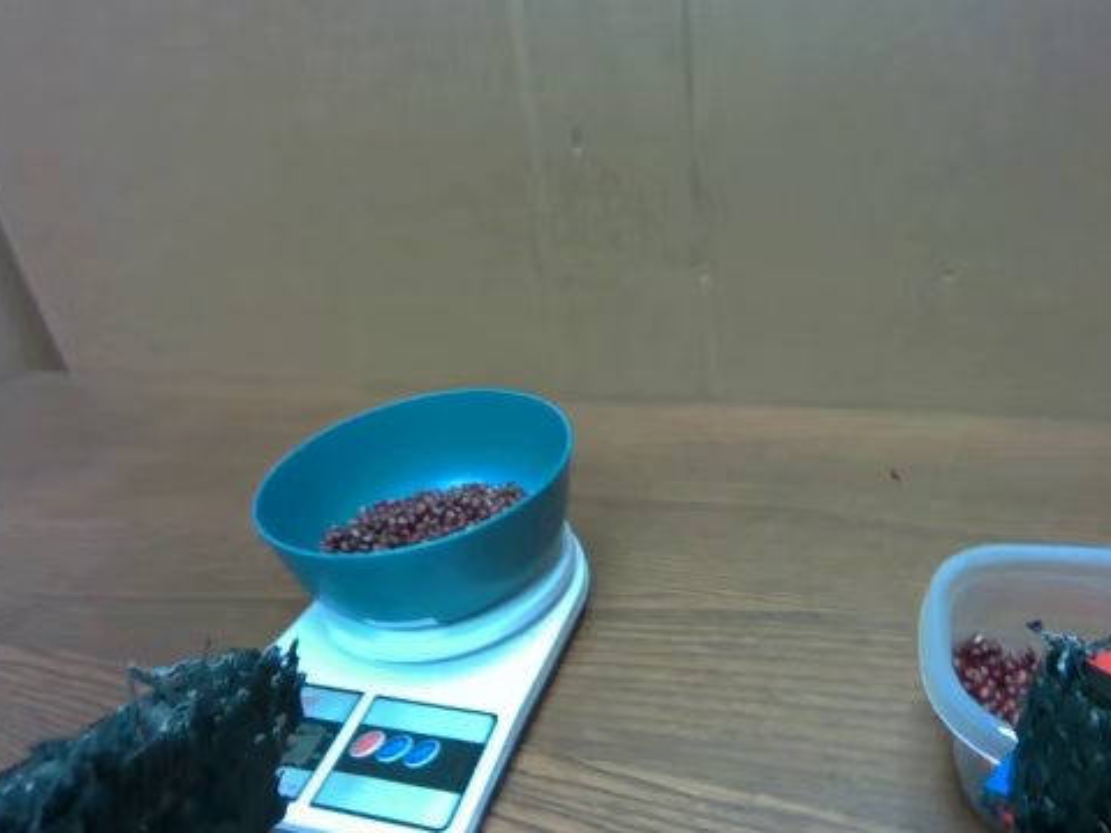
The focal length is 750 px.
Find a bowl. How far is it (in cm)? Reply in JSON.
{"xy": [447, 438], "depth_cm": 47.7}
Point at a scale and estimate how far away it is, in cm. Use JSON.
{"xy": [422, 693], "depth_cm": 36.1}
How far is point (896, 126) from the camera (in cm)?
53.0
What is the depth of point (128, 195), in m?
0.76
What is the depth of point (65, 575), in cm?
51.8
